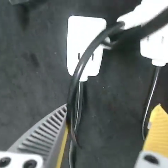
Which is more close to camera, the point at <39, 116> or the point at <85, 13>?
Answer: The point at <85, 13>
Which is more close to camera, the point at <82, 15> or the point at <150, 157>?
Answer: The point at <150, 157>
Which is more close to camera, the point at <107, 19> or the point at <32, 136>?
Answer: The point at <32, 136>
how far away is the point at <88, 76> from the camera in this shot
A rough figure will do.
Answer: 0.16 m
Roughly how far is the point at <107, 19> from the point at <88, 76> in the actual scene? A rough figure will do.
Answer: 0.06 m
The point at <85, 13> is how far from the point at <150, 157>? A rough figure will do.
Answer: 0.12 m
